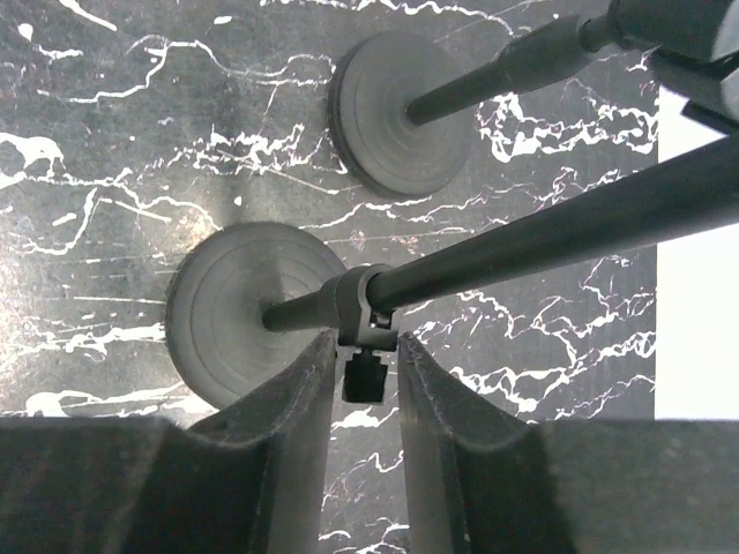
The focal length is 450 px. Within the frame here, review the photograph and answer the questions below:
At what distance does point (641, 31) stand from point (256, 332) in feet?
0.709

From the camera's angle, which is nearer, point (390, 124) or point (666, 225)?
point (666, 225)

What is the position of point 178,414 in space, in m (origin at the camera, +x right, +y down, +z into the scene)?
(-0.113, 0.078, 0.265)

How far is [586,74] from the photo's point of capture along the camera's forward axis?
0.391m

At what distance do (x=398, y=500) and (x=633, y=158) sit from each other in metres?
0.375

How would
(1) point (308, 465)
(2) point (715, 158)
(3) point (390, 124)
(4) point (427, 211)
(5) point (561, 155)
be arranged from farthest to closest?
(5) point (561, 155), (4) point (427, 211), (3) point (390, 124), (1) point (308, 465), (2) point (715, 158)

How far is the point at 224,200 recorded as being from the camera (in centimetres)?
26.6

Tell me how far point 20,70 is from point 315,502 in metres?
0.249

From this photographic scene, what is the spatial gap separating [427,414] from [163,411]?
228 mm

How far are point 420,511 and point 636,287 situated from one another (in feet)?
1.478

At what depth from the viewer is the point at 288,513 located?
2.58 inches

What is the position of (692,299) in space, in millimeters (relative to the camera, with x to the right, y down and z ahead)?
(316, 18, 440)

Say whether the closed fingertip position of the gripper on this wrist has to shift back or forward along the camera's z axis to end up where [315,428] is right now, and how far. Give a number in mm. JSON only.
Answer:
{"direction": "back", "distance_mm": 54}

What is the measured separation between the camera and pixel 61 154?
0.228 meters

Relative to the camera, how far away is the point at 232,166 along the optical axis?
0.266 meters

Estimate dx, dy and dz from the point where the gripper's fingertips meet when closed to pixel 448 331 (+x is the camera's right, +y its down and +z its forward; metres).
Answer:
(0.062, 0.019, 0.199)

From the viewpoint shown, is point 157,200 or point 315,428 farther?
point 157,200

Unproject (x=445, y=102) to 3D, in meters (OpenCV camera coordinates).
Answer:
(0.043, -0.104, 0.261)

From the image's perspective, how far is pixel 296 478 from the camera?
0.071m

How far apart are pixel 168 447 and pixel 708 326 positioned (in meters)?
0.523

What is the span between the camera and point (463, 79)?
0.244 metres

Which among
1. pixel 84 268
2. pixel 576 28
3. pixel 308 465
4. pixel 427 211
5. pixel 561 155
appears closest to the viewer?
pixel 308 465

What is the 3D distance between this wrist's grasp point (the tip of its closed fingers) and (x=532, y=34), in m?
0.154

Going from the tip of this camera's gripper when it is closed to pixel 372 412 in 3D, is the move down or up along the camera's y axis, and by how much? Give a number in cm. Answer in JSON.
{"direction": "down", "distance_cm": 7.4}

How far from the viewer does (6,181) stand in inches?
8.63

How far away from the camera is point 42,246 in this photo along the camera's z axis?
22.8cm

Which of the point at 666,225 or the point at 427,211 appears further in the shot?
the point at 427,211
